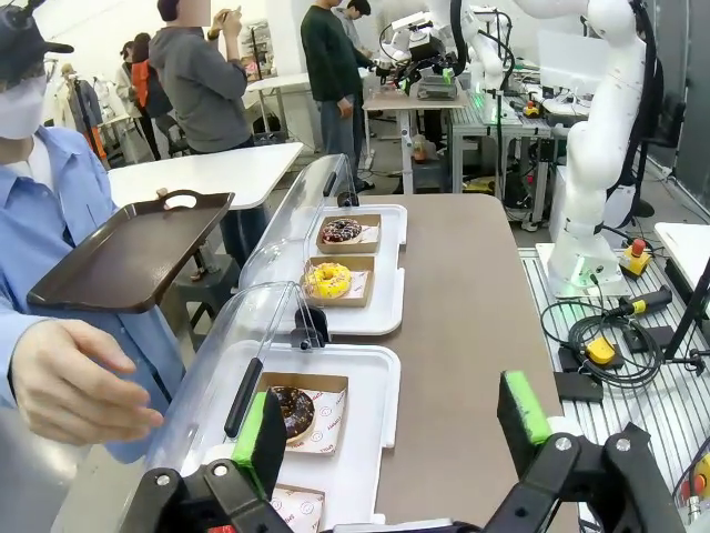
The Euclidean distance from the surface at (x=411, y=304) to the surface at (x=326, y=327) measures 7 inches.
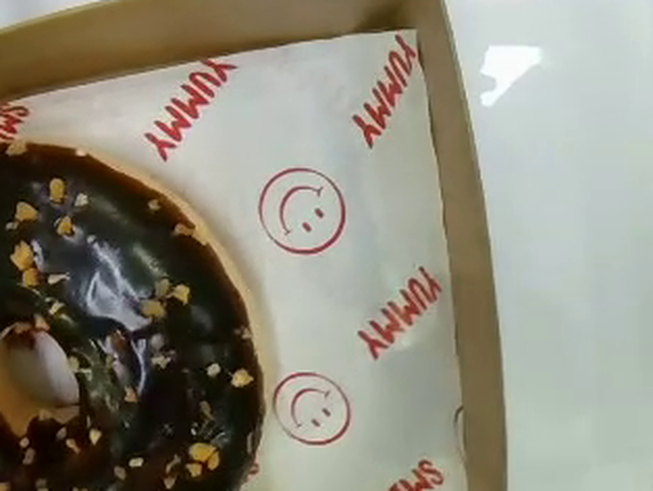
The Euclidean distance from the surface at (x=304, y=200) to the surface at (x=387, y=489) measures 3 inches.
